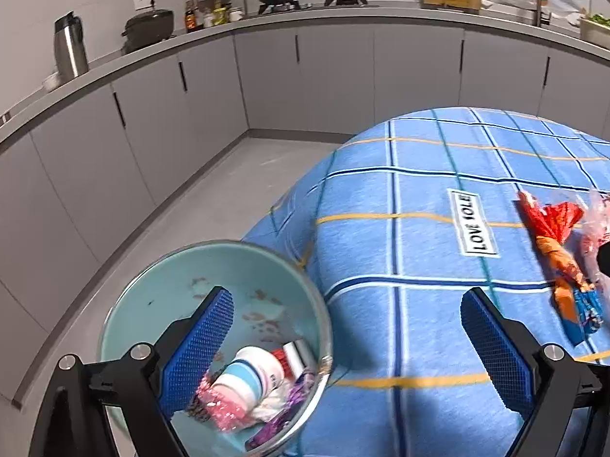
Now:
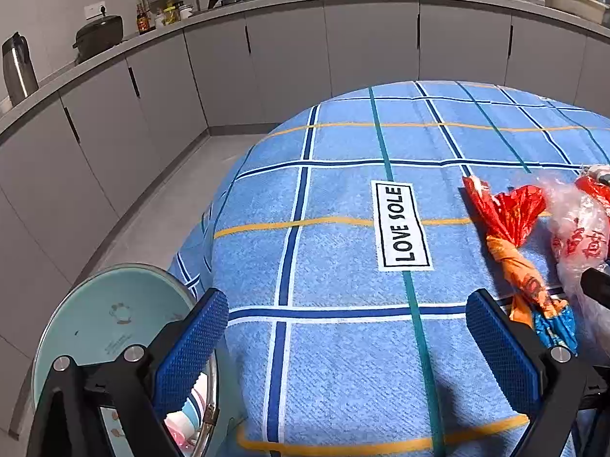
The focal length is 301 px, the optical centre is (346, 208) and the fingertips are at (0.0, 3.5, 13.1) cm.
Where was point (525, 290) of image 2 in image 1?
[567, 273]
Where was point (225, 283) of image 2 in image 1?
[339, 258]
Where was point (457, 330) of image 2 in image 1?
[518, 300]
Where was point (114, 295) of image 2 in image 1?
[196, 269]
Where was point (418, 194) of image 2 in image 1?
[483, 202]
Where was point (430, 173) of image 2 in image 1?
[490, 187]
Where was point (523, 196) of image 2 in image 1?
[563, 209]
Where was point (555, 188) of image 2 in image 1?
[586, 204]
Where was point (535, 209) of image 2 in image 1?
[573, 219]
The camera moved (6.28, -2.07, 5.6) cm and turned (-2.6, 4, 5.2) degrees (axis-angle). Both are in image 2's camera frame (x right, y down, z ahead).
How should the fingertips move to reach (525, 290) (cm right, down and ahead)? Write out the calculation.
Match in image 1: (567, 273)
Lens distortion: noticeable, but triangulation still works here
Without the rotation = (567, 273) rotated by (2.6, -4, -5.2) degrees = (539, 238)
Parallax in y = 238 - 290 = -52 px
Pixels from centre = 238 - 208 = 30 px
Depth = (focal length * move down - pixels from centre * move ahead) / parallax = (301 * (-2.07) - 30 * 5.6) / (-52) = (-623.07 - 168) / (-52) = -791.07 / (-52) = 15.2 cm
Right of the camera: about 10.8 cm
Down from the camera: about 4.9 cm
Offset = (right, down, depth) - fingertips = (10.8, 4.9, 15.2) - (0.0, 3.5, 13.1) = (10.8, 1.4, 2.1) cm
Is that point where the fingertips would close? no
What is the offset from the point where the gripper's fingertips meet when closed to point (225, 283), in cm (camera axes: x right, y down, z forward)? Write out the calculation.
Match in image 1: (339, 258)
Lens distortion: too large to triangulate
Depth: about 19.0 cm
Right of the camera: about -8.2 cm
Down from the camera: about 5.1 cm
Offset = (right, down, depth) - fingertips = (-8.2, 5.1, 19.0) - (0.0, 3.5, 13.1) = (-8.2, 1.6, 5.9) cm
Is that point where the fingertips would close? no
